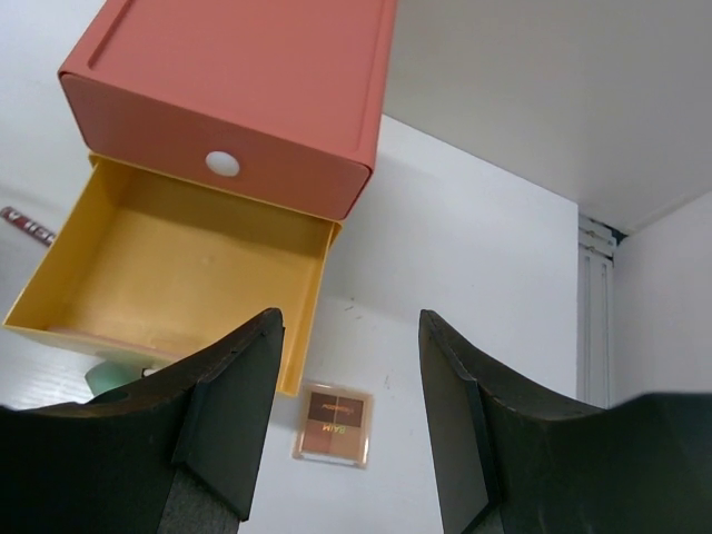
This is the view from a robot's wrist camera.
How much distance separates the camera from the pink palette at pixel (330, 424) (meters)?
0.409 m
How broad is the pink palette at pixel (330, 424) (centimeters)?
6.8 cm
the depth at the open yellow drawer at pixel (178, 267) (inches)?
14.0 in
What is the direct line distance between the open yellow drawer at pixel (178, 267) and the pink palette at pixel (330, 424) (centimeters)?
19.8 cm
